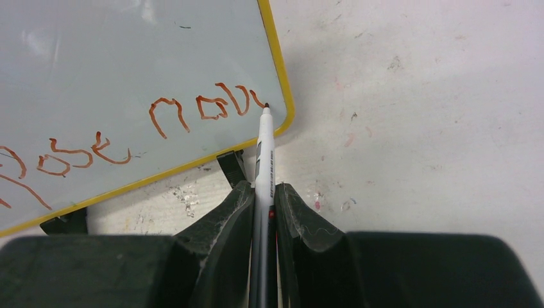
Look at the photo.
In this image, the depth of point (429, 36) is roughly 222 millimetres.
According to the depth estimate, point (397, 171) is 201 millimetres from the camera.
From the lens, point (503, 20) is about 214 millimetres away.
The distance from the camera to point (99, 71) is 148 millimetres.
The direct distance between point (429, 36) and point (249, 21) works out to 161 millimetres.
